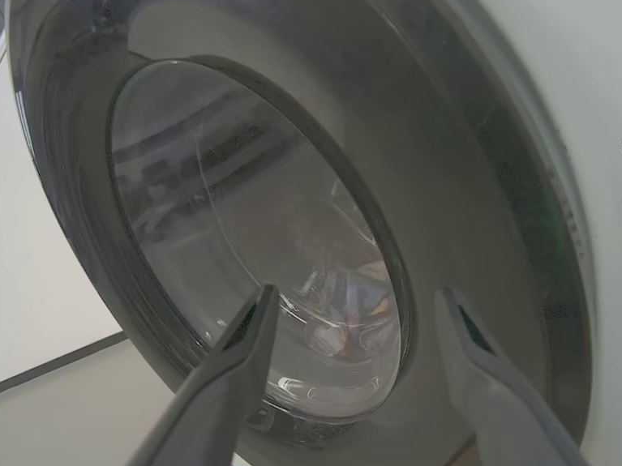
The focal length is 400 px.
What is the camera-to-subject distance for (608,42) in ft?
0.373

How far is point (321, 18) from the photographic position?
0.446ft

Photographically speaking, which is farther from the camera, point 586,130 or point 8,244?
point 8,244

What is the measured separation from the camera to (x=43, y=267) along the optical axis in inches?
59.02

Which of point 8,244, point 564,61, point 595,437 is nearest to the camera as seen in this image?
point 564,61

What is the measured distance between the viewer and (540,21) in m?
0.123

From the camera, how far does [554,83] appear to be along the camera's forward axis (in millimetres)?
128

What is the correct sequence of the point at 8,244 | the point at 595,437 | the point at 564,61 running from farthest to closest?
the point at 8,244 → the point at 595,437 → the point at 564,61

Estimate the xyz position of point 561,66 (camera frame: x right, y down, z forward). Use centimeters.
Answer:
(8.3, -5.6, 12.4)

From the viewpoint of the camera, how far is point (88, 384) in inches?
54.89

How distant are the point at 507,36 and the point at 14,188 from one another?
166.2cm

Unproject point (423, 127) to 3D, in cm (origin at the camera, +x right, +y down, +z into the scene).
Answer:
(3.8, -3.5, 13.0)

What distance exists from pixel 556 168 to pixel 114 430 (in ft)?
3.977

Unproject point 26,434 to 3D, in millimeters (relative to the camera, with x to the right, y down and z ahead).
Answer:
(-850, 605, 1232)

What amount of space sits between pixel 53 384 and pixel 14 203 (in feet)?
2.188

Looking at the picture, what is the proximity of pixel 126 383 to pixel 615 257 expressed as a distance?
141.9cm

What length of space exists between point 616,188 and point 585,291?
0.136 feet

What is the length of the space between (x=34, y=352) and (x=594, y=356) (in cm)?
190.3

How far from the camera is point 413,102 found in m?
0.129

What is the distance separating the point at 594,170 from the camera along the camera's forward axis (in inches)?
5.12

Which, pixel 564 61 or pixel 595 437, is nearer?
pixel 564 61

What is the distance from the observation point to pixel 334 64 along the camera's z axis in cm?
14.1

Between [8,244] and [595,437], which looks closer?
[595,437]
